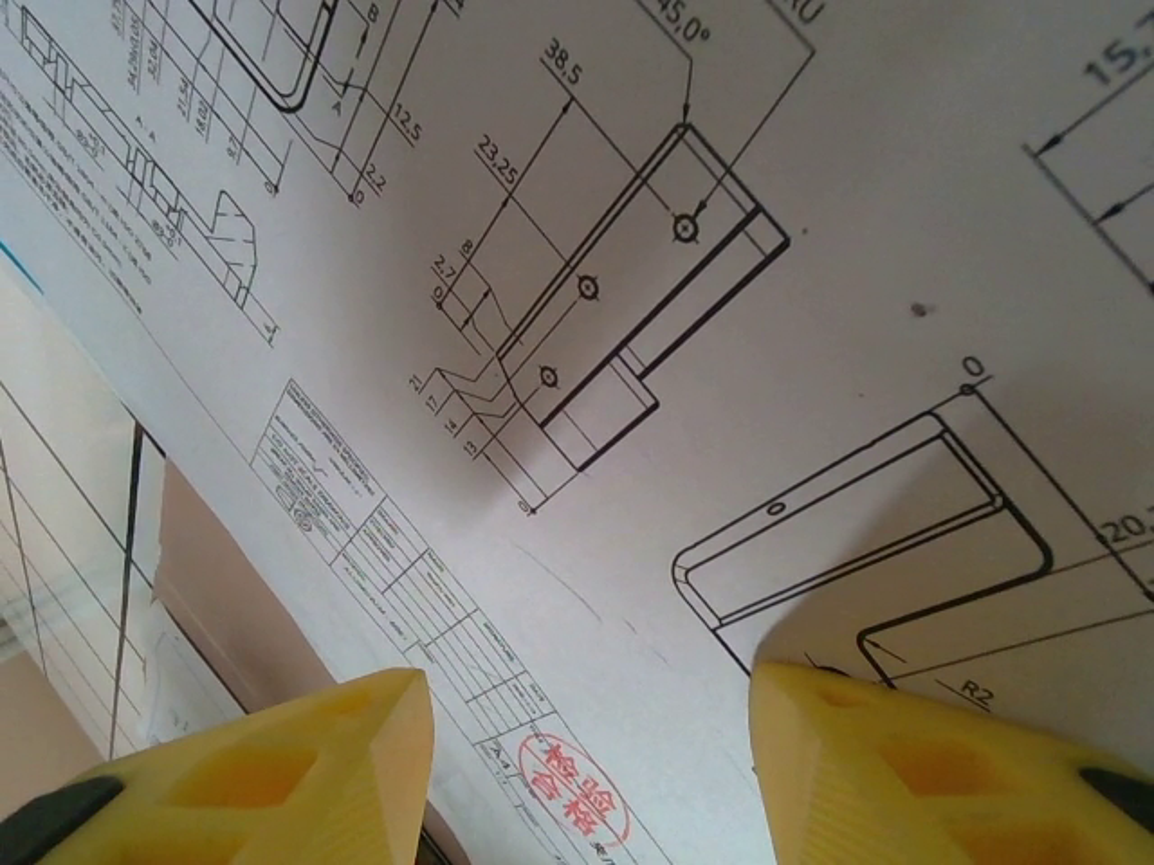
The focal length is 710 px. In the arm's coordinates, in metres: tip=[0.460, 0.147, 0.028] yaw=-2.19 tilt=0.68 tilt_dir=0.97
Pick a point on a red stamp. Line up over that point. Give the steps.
Red stamp: pixel (563, 775)
Going straight down, the gripper lands at: (639, 654)
Gap right in the picture ≈ -0.017 m
Gap up in the picture ≈ -0.039 m
Picture right, in the arm's axes = (cos(yaw), sin(yaw)) = (cos(-2.19), sin(-2.19)) = (-0.580, -0.814)
Picture up, in the arm's axes = (-sin(yaw), cos(yaw)) = (0.814, -0.580)
Move = gap right · picture right + gap up · picture up = -0.017 · (-0.580, -0.814) + (-0.039) · (0.814, -0.580) = (-0.022, 0.036) m
Goal = tip + move = (0.460, 0.147) + (-0.022, 0.036) = (0.438, 0.183) m
Length of the move = √((-0.022)² + 0.036²) = 0.042 m
Lined up to begin with (within 0.02 m)? 0.042 ≥ 0.02, so no
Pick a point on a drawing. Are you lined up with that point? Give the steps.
Drawing: pixel (1095, 161)
Going straight down, the gripper lands at: (639, 654)
Gap right in the picture ≈ 0.036 m
Gap up in the picture ≈ 0.068 m
Picture right, in the arm's axes = (cos(yaw), sin(yaw)) = (cos(-2.19), sin(-2.19)) = (-0.580, -0.814)
Picture up, in the arm's axes = (-sin(yaw), cos(yaw)) = (0.814, -0.580)
Move = gap right · picture right + gap up · picture up = 0.036 · (-0.580, -0.814) + 0.068 · (0.814, -0.580) = (0.034, -0.069) m
Goal = tip + move = (0.460, 0.147) + (0.034, -0.069) = (0.494, 0.078) m
Length of the move = √(0.034² + (-0.069)²) = 0.077 m
Lined up (within 0.02 m)? 0.077 ≥ 0.02, so no
